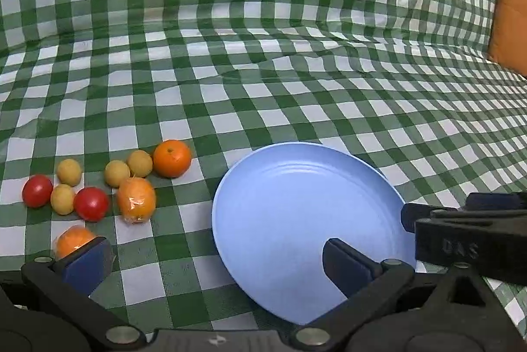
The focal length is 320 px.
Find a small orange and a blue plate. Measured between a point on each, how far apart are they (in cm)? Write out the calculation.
Small orange: pixel (171, 155), depth ≈ 31.4 cm
Blue plate: pixel (285, 199), depth ≈ 31.1 cm
Offset in the image plane ≈ 11.9 cm
Depth offset = 31.4 - 31.1 = 0.3 cm
Total distance = √(offset in the image plane² + depth offset²) = √(11.9² + 0.3²) = 11.9 cm
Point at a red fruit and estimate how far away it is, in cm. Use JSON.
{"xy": [92, 202], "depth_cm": 26.7}
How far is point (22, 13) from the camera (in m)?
0.420
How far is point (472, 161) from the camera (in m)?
0.386
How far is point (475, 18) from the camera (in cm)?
66.7
